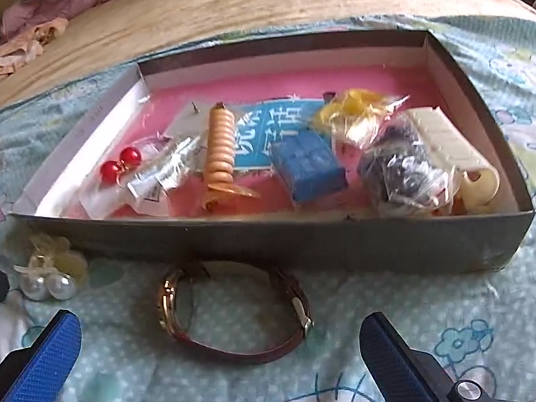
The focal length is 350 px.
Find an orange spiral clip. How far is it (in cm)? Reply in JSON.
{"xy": [221, 153], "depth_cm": 20.9}
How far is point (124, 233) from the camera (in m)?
0.177
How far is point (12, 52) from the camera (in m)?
0.903
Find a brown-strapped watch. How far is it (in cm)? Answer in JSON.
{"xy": [235, 318], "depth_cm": 16.9}
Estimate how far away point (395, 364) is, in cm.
8.3
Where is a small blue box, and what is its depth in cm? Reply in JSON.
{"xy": [309, 173], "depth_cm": 17.2}
